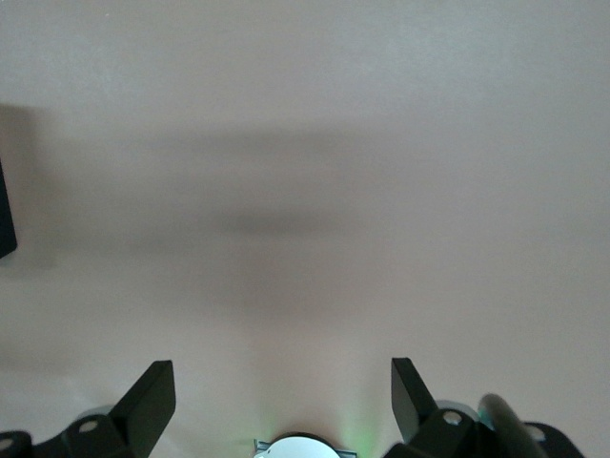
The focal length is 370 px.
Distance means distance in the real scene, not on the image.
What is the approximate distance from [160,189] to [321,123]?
0.248m

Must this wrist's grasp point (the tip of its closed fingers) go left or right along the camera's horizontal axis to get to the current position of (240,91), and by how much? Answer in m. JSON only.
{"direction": "left", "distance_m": 0.073}

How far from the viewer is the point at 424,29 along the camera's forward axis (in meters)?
0.408

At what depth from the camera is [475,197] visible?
18.32 inches

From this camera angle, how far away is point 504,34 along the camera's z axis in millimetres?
399

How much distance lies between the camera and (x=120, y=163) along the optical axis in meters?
0.519

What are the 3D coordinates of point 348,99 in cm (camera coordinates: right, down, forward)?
(5.0, -15.8, 44.6)

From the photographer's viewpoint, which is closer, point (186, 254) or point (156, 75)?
point (156, 75)

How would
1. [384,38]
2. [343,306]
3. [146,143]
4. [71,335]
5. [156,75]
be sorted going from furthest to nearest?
[71,335]
[343,306]
[146,143]
[156,75]
[384,38]

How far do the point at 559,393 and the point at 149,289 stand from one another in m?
0.652

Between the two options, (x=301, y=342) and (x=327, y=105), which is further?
(x=301, y=342)

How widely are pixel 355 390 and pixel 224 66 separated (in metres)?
0.521

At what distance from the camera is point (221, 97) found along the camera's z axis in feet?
1.531

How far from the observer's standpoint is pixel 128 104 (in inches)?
19.19

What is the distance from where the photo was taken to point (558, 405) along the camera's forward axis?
55.7cm

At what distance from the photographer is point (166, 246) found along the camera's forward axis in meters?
0.557

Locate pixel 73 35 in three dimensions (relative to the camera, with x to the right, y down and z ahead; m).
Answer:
(-0.298, -0.248, 0.466)

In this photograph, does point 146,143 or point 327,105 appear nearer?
point 327,105

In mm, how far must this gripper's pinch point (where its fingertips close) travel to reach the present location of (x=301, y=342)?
436

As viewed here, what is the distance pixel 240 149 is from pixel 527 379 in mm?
537

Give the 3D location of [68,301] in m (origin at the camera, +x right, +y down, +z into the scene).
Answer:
(-0.409, 0.120, 0.624)

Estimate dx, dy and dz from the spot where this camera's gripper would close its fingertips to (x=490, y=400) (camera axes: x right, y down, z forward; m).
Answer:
(0.085, 0.009, -0.016)

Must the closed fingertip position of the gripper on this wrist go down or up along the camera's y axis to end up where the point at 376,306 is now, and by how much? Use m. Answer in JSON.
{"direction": "down", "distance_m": 0.052}

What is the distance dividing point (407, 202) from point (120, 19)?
1.397 feet

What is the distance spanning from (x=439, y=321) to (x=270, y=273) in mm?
257

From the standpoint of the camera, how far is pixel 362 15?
0.412 meters

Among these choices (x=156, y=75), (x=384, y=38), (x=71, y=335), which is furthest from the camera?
(x=71, y=335)
